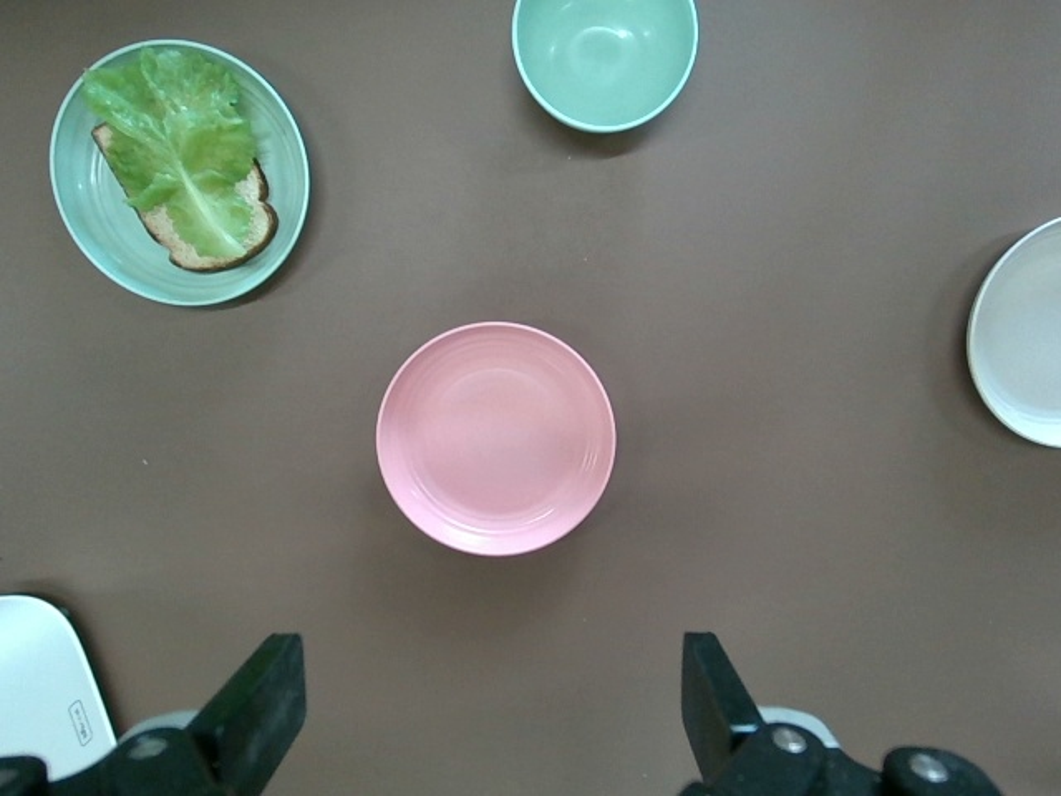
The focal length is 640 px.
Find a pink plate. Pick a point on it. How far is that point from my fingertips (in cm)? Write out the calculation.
Where the fingertips would meet: at (495, 648), depth ≈ 16.4 cm
Pink plate: at (494, 431), depth ≈ 55.4 cm
Ahead = object depth - fingertip depth = 55.4 - 16.4 = 39.0 cm
Right of the fingertips ≈ -2.5 cm
Down from the fingertips ≈ -3.9 cm
Total distance = √(ahead² + right² + down²) = √(39.0² + (-2.5)² + (-3.9)²) = 39.3 cm
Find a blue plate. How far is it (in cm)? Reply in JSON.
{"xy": [108, 231], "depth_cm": 51.4}
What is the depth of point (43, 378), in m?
0.54
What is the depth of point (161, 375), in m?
0.54
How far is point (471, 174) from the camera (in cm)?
52.4
